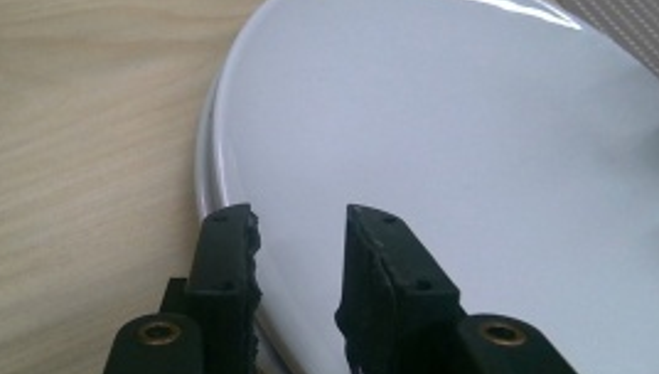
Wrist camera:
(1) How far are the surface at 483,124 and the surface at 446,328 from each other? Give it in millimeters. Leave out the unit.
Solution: 162
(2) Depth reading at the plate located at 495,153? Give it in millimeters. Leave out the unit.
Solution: 223
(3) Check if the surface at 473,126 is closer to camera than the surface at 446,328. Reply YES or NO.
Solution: NO.
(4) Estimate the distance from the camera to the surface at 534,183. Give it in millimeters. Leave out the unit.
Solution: 223
